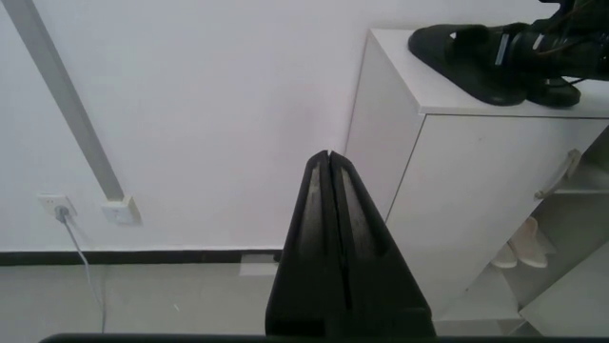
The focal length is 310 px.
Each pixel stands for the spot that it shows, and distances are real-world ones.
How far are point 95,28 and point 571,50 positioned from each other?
0.637m

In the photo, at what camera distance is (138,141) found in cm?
65.7

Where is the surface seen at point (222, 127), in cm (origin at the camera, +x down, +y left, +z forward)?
(-10.0, 16.9, 64.4)

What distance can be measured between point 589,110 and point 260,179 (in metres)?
0.594

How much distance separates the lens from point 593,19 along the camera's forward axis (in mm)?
270

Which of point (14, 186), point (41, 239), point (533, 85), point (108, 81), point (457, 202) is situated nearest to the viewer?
point (533, 85)

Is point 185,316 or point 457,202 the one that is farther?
point 185,316

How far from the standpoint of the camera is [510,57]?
0.347m

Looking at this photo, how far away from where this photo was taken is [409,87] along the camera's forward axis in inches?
14.00

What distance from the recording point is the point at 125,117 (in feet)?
2.019

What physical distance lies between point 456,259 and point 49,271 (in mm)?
1117

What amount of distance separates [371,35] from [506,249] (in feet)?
1.765

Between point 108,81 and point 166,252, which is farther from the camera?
point 166,252

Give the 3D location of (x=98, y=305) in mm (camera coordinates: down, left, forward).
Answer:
(369, 585, 880)

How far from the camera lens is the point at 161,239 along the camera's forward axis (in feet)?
2.948

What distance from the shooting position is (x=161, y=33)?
20.17 inches

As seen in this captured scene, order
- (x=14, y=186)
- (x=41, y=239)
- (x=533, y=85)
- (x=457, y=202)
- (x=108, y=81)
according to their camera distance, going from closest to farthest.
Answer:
(x=533, y=85)
(x=457, y=202)
(x=108, y=81)
(x=14, y=186)
(x=41, y=239)

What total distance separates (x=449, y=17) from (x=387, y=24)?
0.343ft

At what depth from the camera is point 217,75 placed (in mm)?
567

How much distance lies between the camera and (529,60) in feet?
1.079

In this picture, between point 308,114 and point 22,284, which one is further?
point 22,284

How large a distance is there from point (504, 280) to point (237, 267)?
778 mm

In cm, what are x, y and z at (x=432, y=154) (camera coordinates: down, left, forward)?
(-2.4, -14.7, 35.8)
